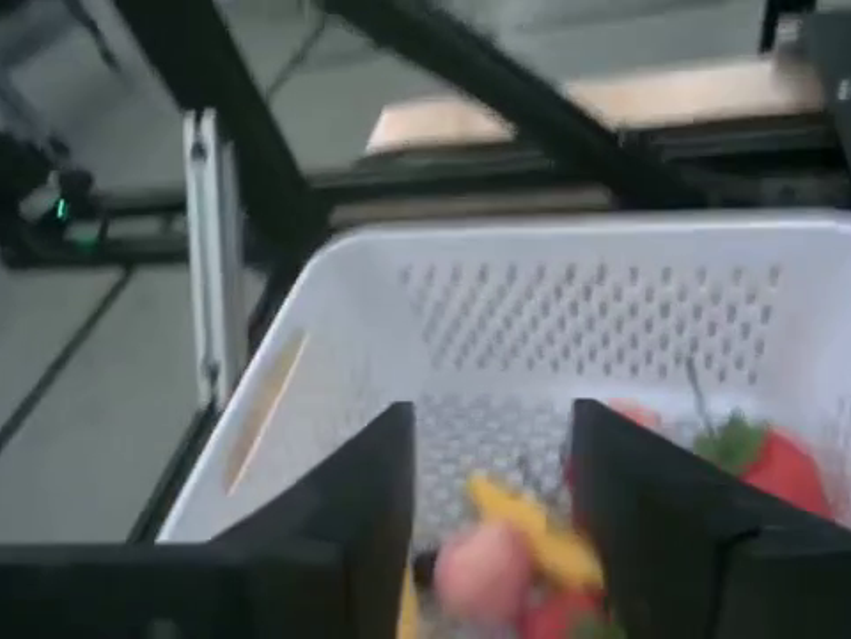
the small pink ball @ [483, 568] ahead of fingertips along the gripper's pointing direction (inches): 2
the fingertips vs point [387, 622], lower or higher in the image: higher
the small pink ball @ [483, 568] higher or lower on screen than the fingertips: lower
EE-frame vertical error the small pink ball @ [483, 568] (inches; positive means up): -3
